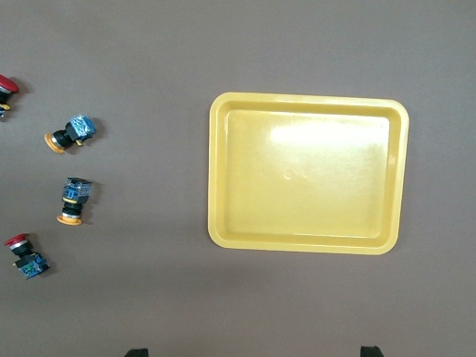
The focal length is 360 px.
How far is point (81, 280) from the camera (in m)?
0.68
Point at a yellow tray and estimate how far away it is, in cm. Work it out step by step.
Pixel: (307, 168)
Endpoints: (209, 169), (403, 178)
Apparent size = √((403 - 209)² + (178 - 169)²) = 194 px
True size ≈ 33.3 cm
Depth = focal length × true size / apparent size = 360 × 33.3 / 194 = 61.8 cm
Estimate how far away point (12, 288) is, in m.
0.68
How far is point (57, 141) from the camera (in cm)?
60.6
